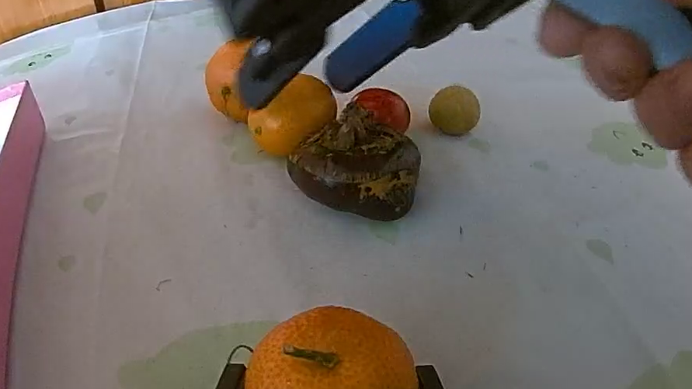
Q: Where along the depth axis is the small yellow fruit @ x=453, y=110, counting from the camera?
A: Around 213 millimetres
Q: check: width of the small yellow fruit @ x=453, y=110 < 40 millimetres?
A: Yep
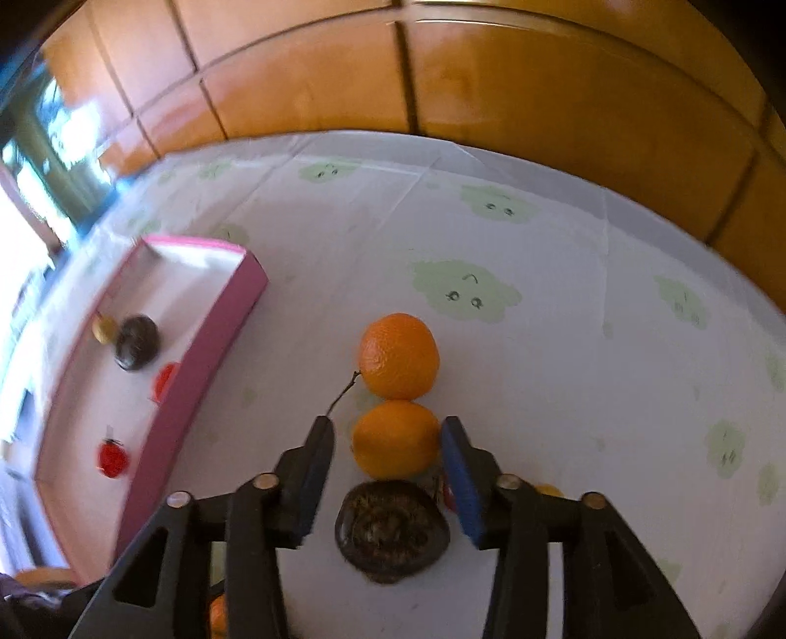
Q: Where along the depth axis is the smooth orange fruit @ x=399, y=356, counting from the camera?
A: Around 129 millimetres
Q: check: width of the smooth orange fruit @ x=399, y=356 < 66 millimetres?
A: Yep
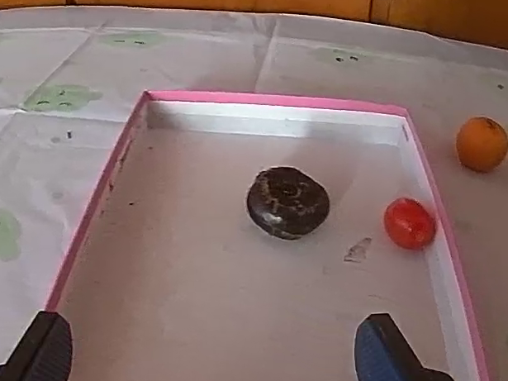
Q: Where along the depth axis is the dark brown round fruit @ x=287, y=202, counting from the camera?
A: Around 271 millimetres
Q: check: width of the dark brown round fruit @ x=287, y=202 < 20 millimetres?
A: Nope
